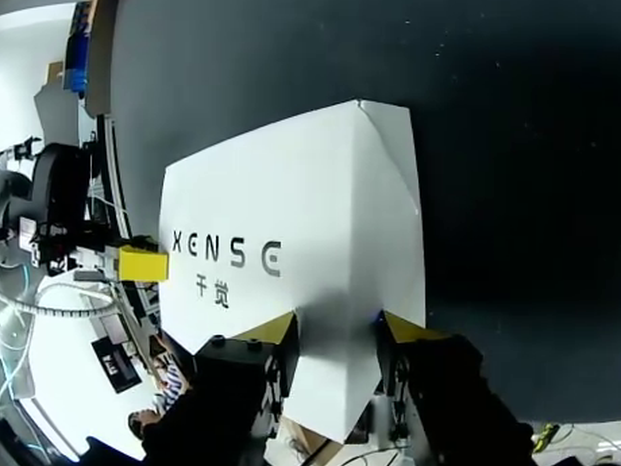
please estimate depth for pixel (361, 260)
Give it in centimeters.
It's about 10.2 cm away.
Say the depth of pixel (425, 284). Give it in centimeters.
Close to 13.8 cm.
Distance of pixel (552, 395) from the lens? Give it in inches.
The camera is 3.8 in from pixel (552, 395).
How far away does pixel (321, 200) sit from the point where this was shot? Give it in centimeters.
Estimated at 10.8 cm.
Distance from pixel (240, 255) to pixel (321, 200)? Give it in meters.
It's about 0.058 m.
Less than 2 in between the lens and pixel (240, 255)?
no
